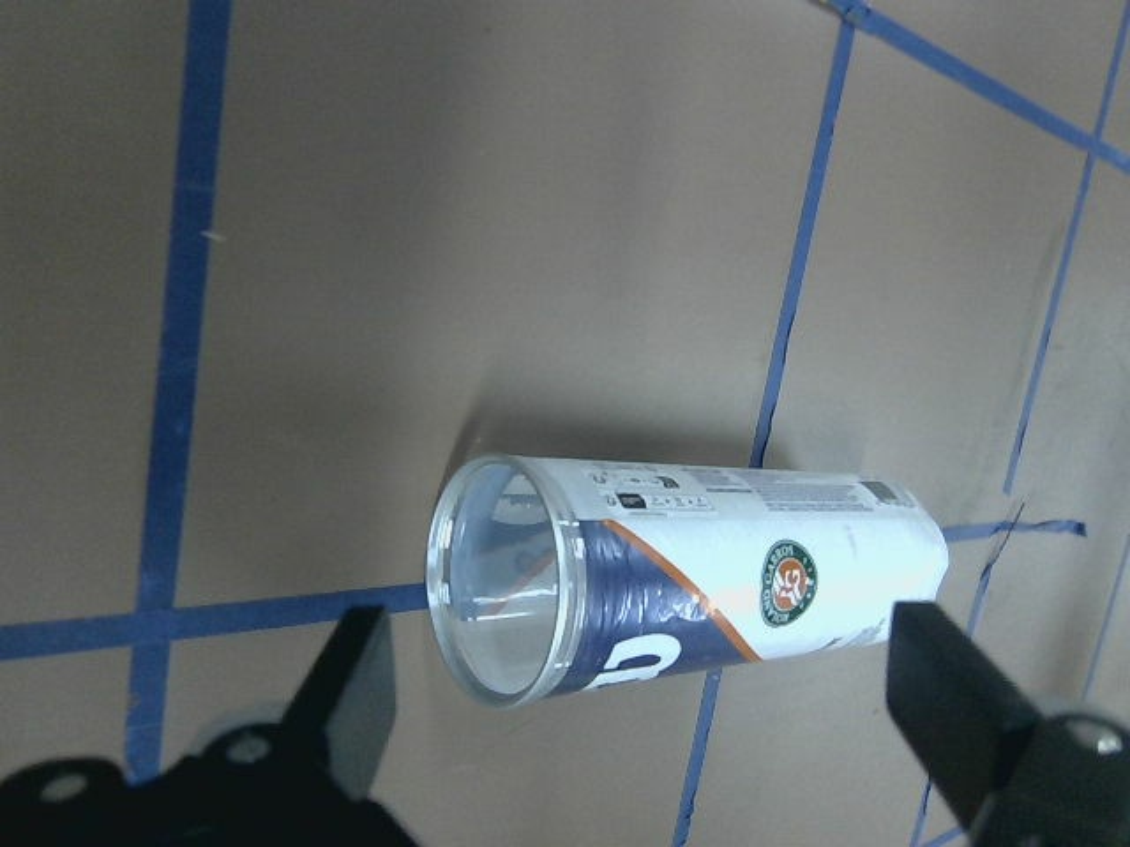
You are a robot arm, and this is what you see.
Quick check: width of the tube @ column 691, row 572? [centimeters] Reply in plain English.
The estimated width of the tube @ column 691, row 572 is 6.7 cm.
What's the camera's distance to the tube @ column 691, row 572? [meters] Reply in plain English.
The tube @ column 691, row 572 has a depth from the camera of 0.249 m.
